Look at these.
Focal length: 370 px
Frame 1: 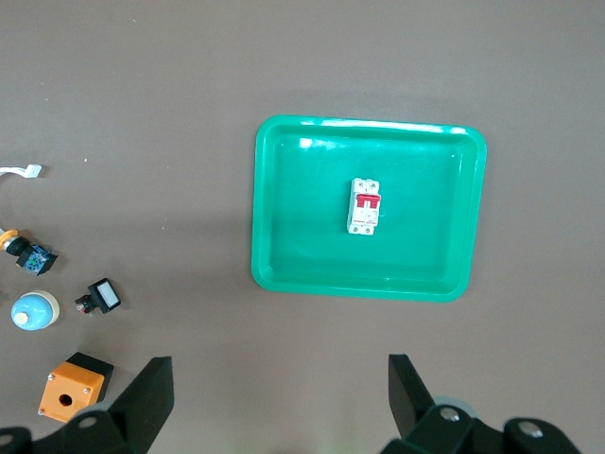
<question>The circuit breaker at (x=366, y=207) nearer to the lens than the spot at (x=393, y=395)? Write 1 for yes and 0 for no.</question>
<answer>0</answer>
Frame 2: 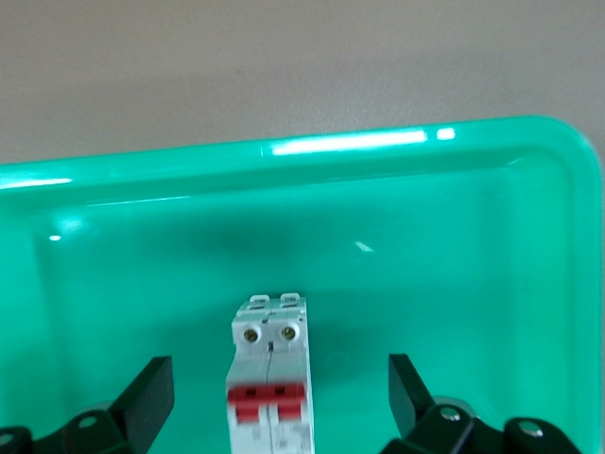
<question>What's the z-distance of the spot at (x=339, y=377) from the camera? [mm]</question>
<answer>219 mm</answer>
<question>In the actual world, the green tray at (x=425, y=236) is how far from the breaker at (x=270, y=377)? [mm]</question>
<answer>116 mm</answer>
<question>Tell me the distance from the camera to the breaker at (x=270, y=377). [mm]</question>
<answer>155 mm</answer>
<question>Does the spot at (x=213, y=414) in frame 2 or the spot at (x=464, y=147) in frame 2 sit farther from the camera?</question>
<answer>the spot at (x=213, y=414) in frame 2</answer>
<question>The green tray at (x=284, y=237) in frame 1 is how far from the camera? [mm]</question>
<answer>578 mm</answer>
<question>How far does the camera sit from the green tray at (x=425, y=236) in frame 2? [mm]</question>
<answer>209 mm</answer>
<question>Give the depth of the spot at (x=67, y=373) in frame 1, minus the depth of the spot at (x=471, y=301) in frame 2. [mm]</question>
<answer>351 mm</answer>
